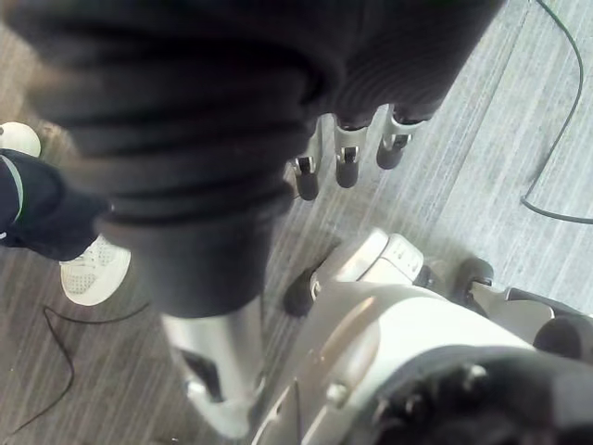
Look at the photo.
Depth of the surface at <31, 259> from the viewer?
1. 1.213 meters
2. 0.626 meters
2.
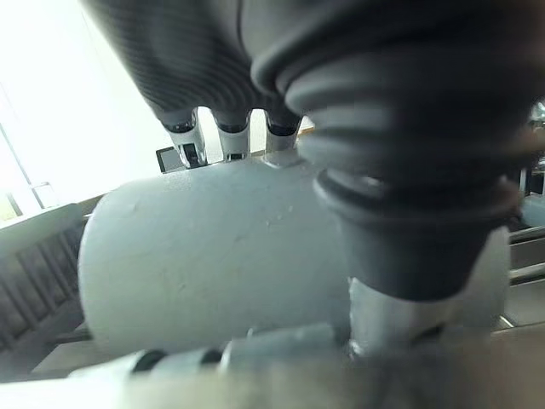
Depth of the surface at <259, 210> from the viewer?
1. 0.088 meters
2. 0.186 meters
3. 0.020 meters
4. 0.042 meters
1.
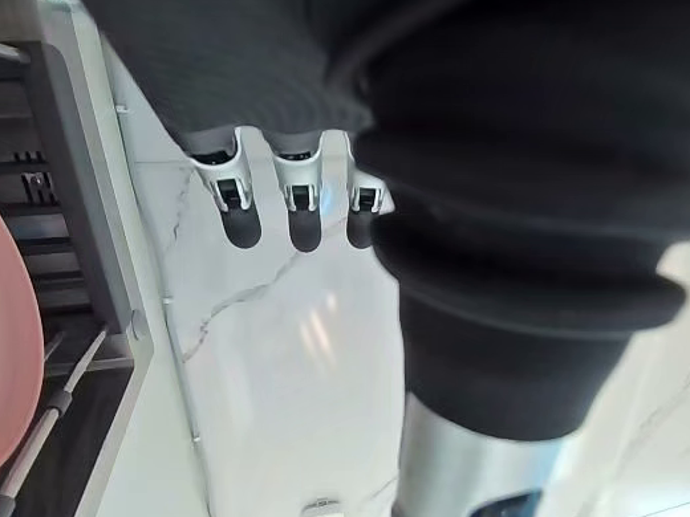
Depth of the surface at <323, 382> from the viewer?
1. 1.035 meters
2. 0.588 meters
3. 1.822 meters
2.
